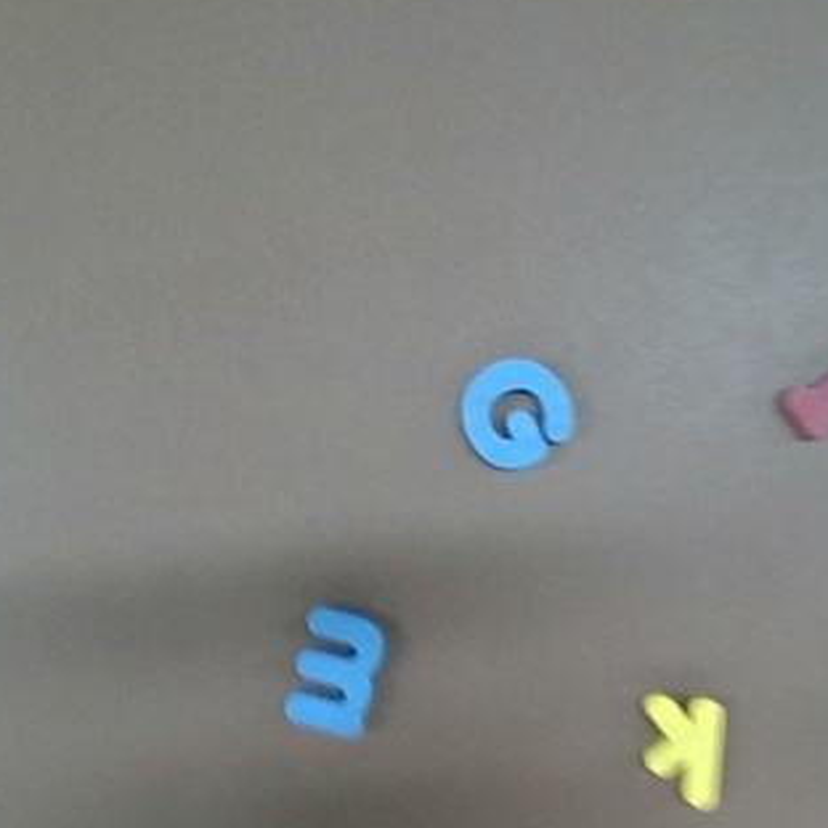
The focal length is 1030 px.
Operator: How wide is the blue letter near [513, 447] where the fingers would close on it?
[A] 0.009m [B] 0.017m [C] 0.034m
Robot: [C] 0.034m
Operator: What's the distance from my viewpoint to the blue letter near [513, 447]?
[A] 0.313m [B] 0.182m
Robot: [A] 0.313m
